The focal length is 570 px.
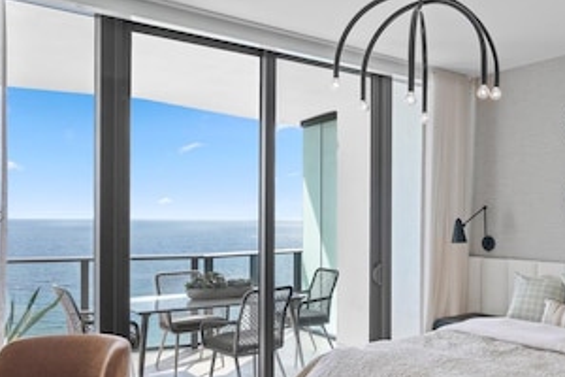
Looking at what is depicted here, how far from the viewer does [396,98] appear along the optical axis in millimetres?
4958

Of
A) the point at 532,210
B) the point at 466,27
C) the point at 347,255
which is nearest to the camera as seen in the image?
the point at 466,27

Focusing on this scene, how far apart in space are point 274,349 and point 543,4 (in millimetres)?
2884

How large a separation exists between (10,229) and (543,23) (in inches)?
134

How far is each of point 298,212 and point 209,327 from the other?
3.76 ft

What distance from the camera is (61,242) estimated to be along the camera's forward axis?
4.25 metres

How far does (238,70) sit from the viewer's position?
421 centimetres

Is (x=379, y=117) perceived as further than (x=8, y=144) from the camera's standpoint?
Yes

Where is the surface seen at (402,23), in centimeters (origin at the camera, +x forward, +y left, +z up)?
(373, -80, 108)

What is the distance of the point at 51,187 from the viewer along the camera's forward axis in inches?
181

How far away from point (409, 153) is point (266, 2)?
196cm

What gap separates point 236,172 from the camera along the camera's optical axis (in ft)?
13.7

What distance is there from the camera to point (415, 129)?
4.83 meters

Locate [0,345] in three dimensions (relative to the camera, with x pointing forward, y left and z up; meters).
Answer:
(2.99, 1.35, -0.78)

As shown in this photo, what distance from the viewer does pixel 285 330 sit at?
173 inches

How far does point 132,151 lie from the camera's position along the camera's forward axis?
3665mm

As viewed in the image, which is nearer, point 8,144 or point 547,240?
point 8,144

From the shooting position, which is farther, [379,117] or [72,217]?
[379,117]

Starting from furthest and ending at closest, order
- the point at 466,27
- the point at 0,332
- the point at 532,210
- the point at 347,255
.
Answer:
1. the point at 347,255
2. the point at 532,210
3. the point at 466,27
4. the point at 0,332

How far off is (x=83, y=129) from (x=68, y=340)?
200 centimetres

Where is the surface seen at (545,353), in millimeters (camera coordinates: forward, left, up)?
(2908, -1435, -900)

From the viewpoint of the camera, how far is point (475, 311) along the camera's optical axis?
186 inches

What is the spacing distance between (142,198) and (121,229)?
0.26 m
